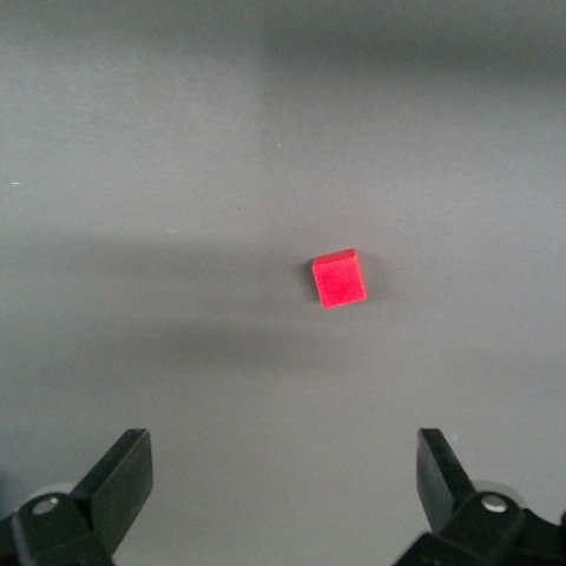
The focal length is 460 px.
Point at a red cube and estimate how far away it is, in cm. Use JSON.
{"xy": [337, 274], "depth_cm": 36.2}
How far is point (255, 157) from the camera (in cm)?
38.0
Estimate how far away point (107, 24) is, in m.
0.358
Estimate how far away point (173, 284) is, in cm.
40.7
